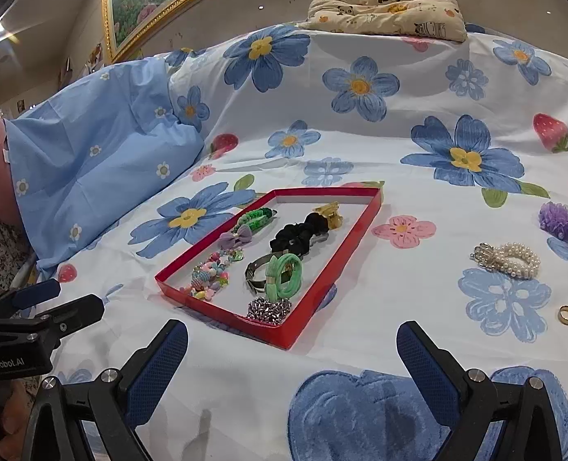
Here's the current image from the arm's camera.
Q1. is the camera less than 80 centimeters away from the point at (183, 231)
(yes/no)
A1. yes

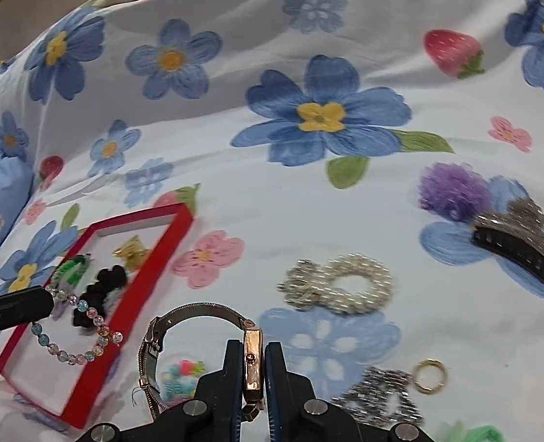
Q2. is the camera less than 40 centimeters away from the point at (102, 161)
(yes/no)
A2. no

